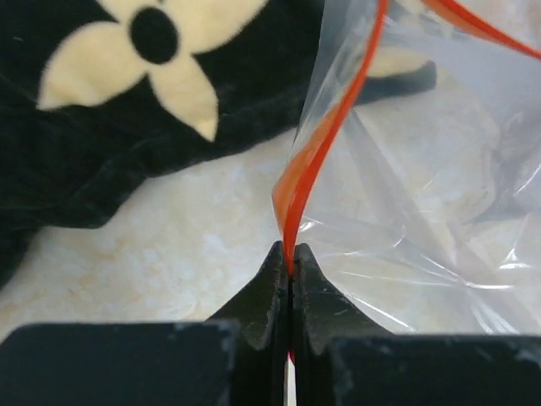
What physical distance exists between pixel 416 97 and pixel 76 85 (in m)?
0.271

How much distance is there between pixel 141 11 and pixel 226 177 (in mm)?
180

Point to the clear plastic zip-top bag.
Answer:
[441, 191]

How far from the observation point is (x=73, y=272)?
41.6 centimetres

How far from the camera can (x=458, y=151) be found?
1.162ft

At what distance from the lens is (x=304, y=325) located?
0.078 m

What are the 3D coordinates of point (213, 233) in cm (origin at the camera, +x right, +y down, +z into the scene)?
(-5.5, 2.9, 39.8)

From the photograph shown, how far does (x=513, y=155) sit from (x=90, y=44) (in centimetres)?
34.5

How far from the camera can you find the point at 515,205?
0.345 m

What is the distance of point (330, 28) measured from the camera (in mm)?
288

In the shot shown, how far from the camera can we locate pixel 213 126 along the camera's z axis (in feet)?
1.049

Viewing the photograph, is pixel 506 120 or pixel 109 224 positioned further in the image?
pixel 109 224

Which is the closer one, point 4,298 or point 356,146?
point 356,146

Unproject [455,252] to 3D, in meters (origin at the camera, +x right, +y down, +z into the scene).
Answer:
(0.161, 0.043, 0.344)

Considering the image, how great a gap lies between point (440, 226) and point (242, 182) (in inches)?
7.38

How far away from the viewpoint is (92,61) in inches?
10.08

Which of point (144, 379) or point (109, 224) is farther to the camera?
point (109, 224)

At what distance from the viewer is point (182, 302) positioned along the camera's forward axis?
15.64 inches
